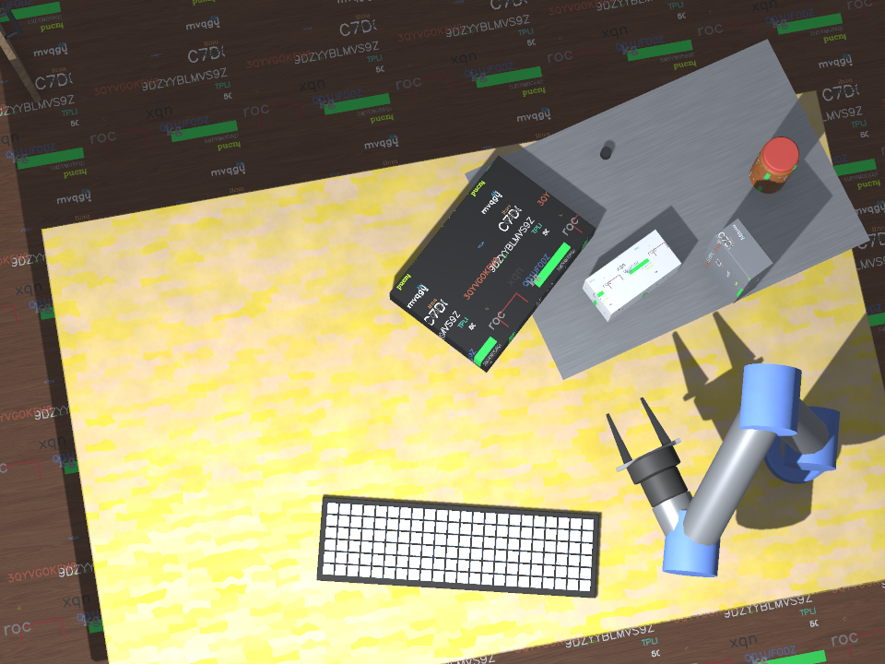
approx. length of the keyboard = 0.43 m.
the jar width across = 0.06 m.
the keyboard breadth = 0.13 m.
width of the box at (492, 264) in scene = 0.20 m.
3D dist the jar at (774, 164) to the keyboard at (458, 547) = 0.77 m.
